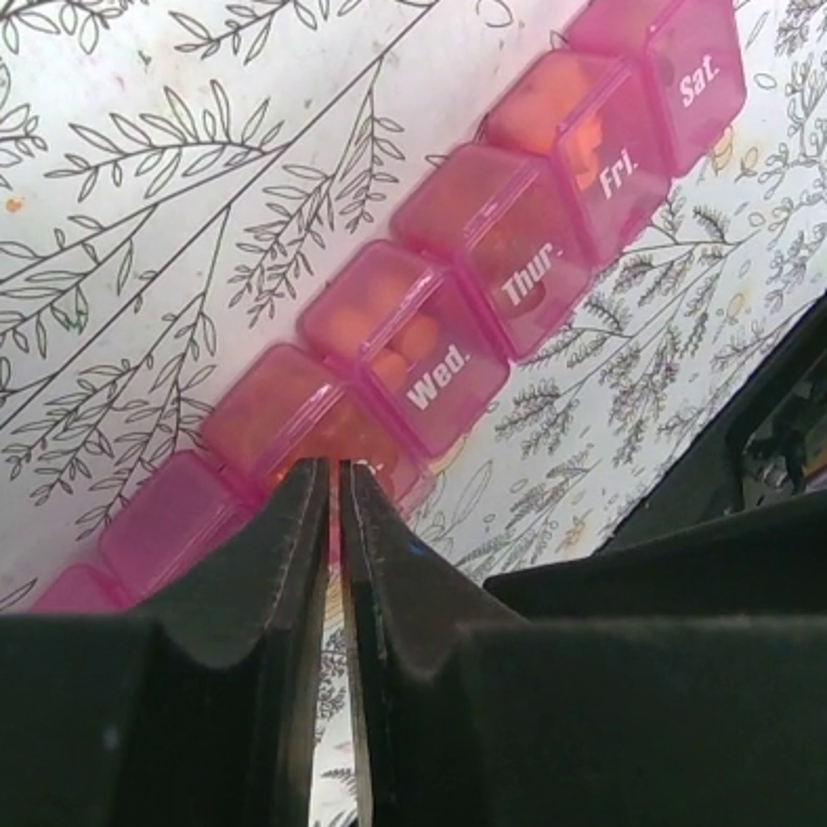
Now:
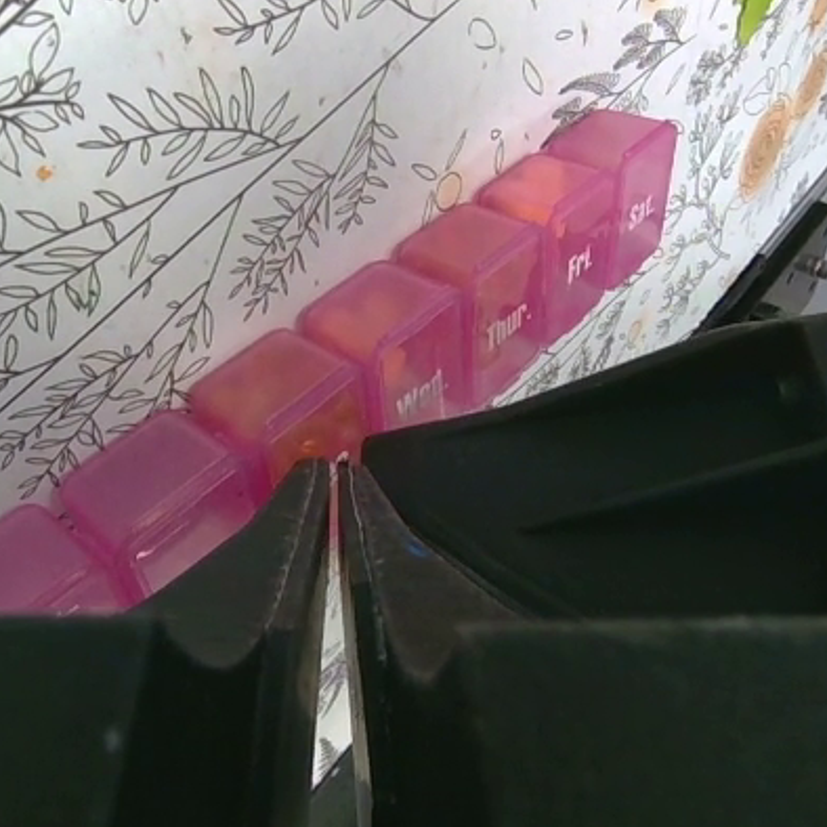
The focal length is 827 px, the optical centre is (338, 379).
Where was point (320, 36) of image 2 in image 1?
[296, 39]
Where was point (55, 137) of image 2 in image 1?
[20, 170]
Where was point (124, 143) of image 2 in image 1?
[93, 169]
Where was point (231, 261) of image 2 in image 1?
[228, 270]
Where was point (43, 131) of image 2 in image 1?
[6, 166]
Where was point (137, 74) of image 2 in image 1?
[97, 101]
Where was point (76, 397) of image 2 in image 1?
[78, 410]
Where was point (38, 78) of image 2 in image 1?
out of view
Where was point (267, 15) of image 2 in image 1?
[233, 26]
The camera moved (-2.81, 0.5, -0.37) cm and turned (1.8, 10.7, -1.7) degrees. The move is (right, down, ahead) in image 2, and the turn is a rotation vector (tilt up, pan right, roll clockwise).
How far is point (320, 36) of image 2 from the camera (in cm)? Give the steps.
Same point in image 1: (296, 39)
Lens distortion: small
Without the rotation = (296, 39) rotated by (-1.8, -10.7, 1.7) degrees = (149, 57)
Parallax in x = 149 − 320 = -171 px
Pixels from centre = 149 − 338 = -189 px
Depth = (focal length × move right − pixels from centre × move ahead) / parallax = (827 × (-2.81) − (-189) × (-0.37)) / (-171) = (-2323.87 − 69.93) / (-171) = -2393.8 / (-171) = 14.0 cm
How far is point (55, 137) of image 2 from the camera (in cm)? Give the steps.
Same point in image 1: (20, 170)
Lens distortion: small
Without the rotation = (20, 170) rotated by (-1.8, -10.7, 1.7) degrees = (-163, 166)
Parallax in x = -163 − 55 = -218 px
Pixels from centre = -163 − 338 = -501 px
Depth = (focal length × move right − pixels from centre × move ahead) / parallax = (827 × (-2.81) − (-501) × (-0.37)) / (-218) = (-2323.87 − 185.37) / (-218) = -2509.24 / (-218) = 11.5 cm
